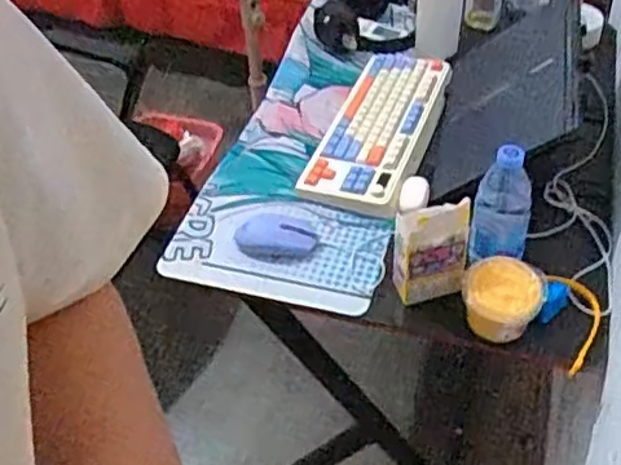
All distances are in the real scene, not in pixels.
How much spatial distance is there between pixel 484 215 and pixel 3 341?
69.5 cm

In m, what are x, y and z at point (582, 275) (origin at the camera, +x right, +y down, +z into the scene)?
(0.383, 0.061, 1.012)

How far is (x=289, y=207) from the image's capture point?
1066 millimetres

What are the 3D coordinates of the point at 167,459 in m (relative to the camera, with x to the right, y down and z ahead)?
(-0.080, 0.127, 0.431)

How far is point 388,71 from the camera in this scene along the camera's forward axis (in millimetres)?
1259

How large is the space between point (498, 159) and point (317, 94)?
0.440m

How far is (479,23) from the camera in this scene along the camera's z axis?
1.336m

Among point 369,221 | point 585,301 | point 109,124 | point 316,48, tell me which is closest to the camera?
point 109,124

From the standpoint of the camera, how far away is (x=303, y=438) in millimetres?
1399

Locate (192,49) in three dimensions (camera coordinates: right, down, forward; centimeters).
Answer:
(-38.0, -59.0, 237.3)

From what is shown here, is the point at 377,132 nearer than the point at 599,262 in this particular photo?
No

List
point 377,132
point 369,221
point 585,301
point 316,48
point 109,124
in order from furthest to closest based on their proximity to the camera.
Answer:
point 316,48, point 377,132, point 369,221, point 585,301, point 109,124

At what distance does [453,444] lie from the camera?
49.26 inches

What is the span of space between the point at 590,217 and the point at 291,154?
46.2 centimetres

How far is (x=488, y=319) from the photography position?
0.892m

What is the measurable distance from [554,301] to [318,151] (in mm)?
422

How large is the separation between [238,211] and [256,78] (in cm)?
53.4

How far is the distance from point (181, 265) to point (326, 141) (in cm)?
31.3

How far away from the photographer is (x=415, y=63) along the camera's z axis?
1.244 metres

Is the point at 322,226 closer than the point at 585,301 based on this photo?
No

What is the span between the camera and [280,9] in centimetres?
193.8

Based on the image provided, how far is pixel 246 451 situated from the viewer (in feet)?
4.726
